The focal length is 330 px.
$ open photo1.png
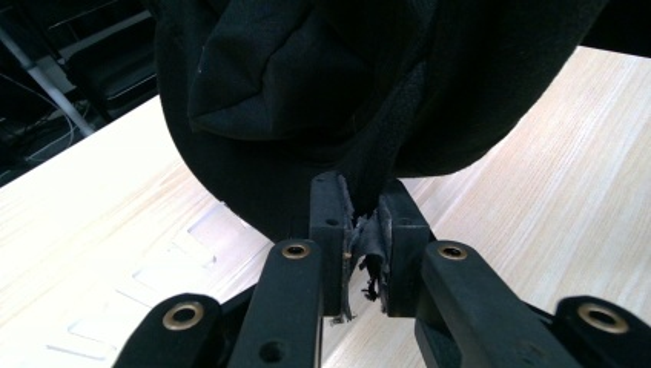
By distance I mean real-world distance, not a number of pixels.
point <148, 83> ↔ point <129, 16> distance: 11 inches.
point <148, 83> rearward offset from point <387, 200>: 40 inches.
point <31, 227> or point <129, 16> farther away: Point <129, 16>.
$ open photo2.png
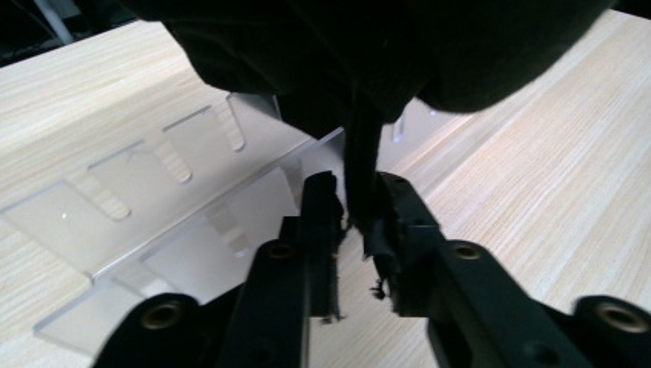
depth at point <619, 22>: 14 inches.
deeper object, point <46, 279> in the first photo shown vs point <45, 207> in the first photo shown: Point <45, 207> in the first photo shown.
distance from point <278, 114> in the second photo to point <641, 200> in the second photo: 9 inches.
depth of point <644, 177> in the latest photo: 9 inches.
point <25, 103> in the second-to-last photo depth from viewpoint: 60 inches.
